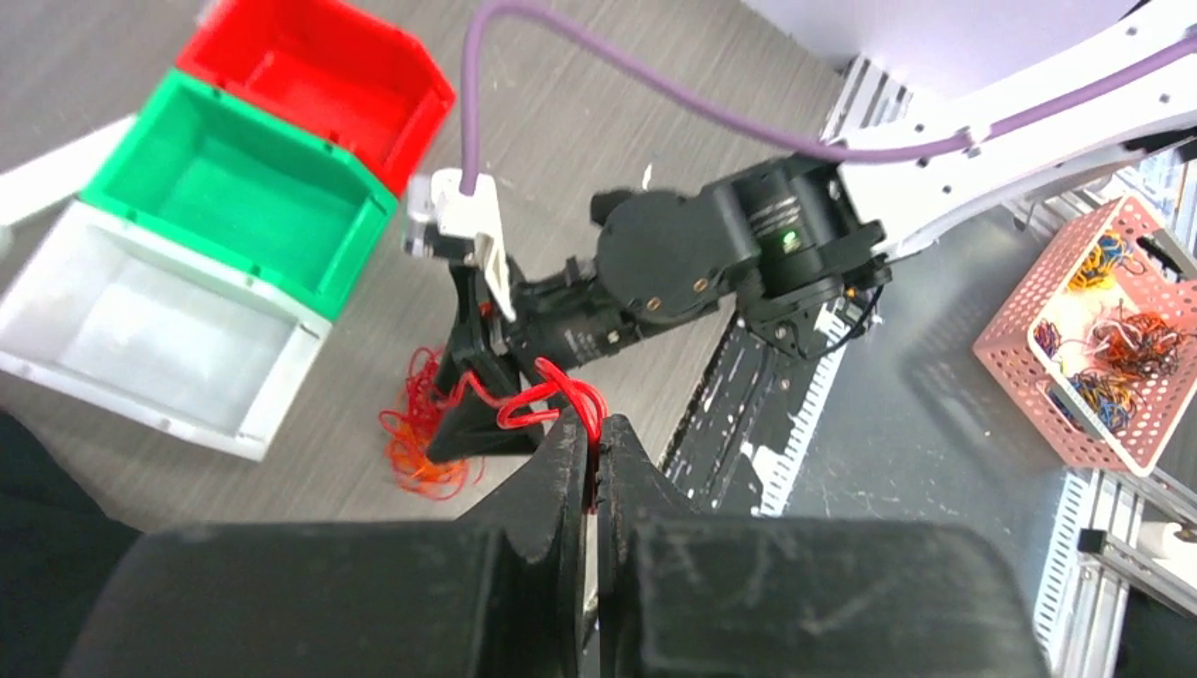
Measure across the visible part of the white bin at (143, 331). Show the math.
True size ≈ 12.0 cm
Opposite edges: (121, 414), (192, 253)
Size in the image = √((192 - 121)² + (414 - 253)²) = 176 px
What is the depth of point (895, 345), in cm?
70.1
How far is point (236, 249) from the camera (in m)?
0.514
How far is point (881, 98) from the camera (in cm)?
76.7
